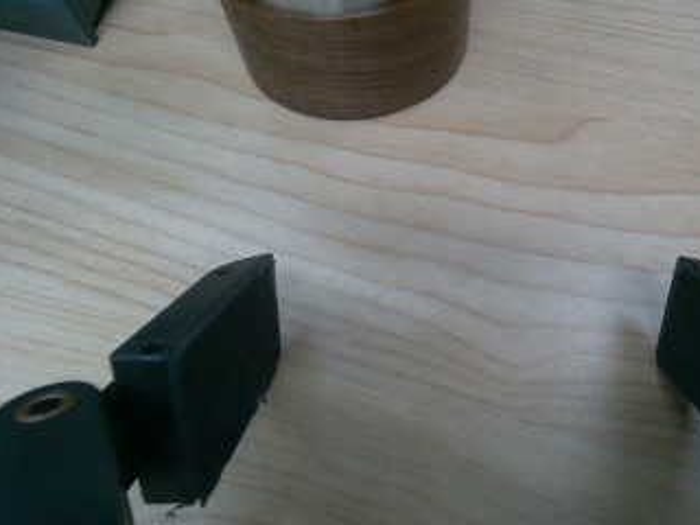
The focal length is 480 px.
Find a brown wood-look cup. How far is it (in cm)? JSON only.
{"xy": [353, 64], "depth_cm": 11.6}
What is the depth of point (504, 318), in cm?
10.6
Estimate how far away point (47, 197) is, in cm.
12.2
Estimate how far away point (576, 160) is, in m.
0.126
